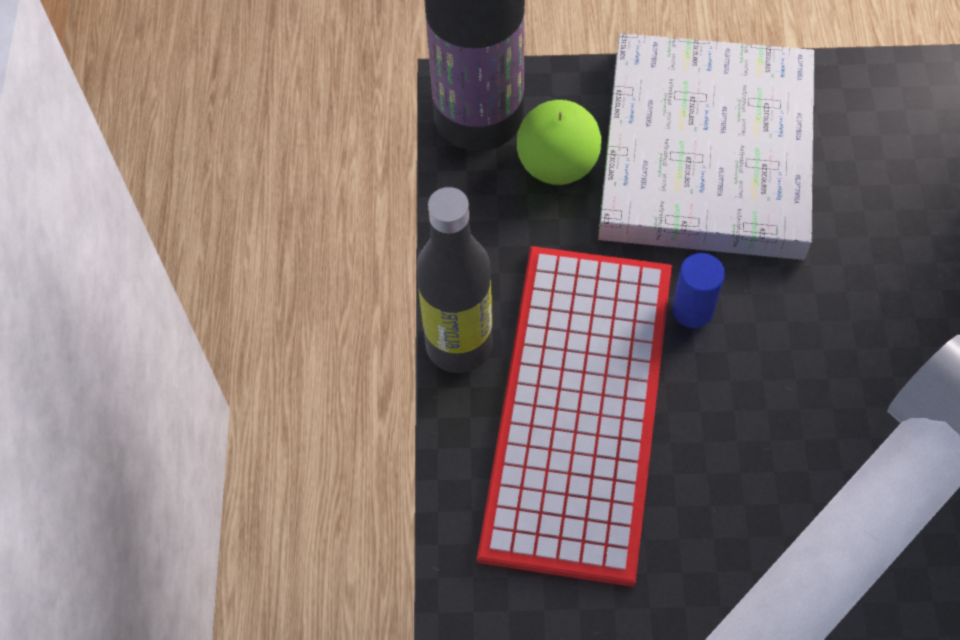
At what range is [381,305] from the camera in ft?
7.29

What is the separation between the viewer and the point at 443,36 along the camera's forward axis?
1.16 m

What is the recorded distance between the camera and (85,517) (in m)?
1.38

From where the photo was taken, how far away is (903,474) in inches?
25.63

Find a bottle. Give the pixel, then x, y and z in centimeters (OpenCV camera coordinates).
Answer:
(454,287), at (-2.0, -2.6, 105.3)

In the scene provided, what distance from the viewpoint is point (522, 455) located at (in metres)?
1.13

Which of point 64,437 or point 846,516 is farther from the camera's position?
point 64,437

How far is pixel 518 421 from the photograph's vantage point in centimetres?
114.2

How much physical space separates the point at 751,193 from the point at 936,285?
18.7 cm

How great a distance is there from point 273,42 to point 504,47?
55.29 inches

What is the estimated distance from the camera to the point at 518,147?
1.24m

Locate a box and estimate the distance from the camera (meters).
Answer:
(710, 147), 1.251 meters

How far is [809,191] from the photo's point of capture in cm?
122.6

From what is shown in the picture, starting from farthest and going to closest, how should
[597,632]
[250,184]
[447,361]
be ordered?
[250,184]
[447,361]
[597,632]

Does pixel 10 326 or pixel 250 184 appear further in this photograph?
pixel 250 184

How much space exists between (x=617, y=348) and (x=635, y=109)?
24.9 cm

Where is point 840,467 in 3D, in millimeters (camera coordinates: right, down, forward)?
(307, 126, 1135)

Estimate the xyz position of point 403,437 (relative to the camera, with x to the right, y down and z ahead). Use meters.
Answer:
(-0.121, 0.186, 2.110)

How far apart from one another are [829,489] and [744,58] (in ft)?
1.43
